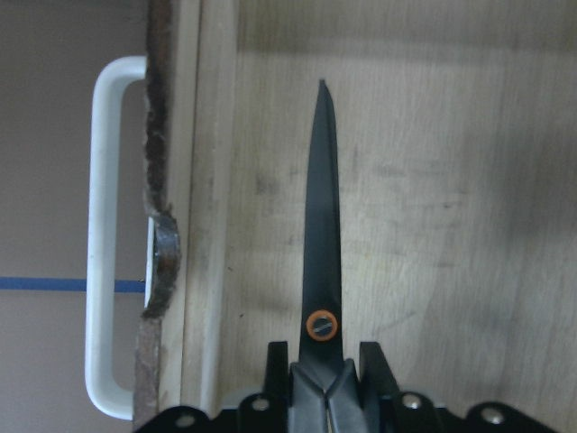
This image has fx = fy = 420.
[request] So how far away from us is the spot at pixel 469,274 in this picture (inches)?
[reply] Maybe 8.8 in.
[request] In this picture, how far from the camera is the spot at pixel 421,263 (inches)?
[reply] That's 8.8 in.
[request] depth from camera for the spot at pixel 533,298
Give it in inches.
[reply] It's roughly 8.8 in from the lens.
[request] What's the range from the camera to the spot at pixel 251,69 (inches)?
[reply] Roughly 8.5 in.
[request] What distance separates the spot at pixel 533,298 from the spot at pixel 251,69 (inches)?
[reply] Looks like 7.6 in.
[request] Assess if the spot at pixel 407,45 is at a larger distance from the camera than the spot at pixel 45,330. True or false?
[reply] false
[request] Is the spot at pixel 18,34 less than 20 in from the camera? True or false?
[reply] true
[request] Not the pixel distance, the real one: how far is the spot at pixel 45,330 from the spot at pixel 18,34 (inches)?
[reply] Looks like 9.1 in.
